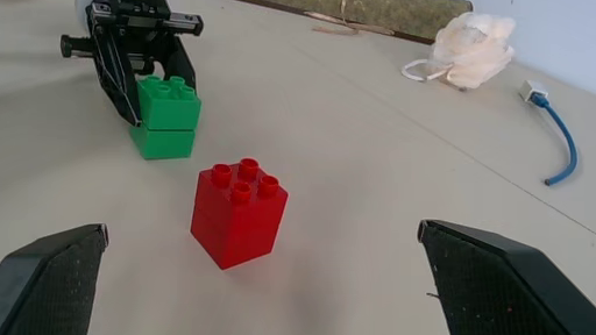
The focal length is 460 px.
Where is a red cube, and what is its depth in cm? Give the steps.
Location: (236, 211)
Opposite edges: (229, 268), (248, 159)
Span in pixels = √((248 − 229)² + (268 − 159)²) = 111 px
Actual span ≈ 5.2 cm
Distance = focal length × actual span ÷ span in pixels = 460 × 5.2 ÷ 111 = 21.5 cm
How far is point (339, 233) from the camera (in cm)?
25.5
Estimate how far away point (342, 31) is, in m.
0.639
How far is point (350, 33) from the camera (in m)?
0.648
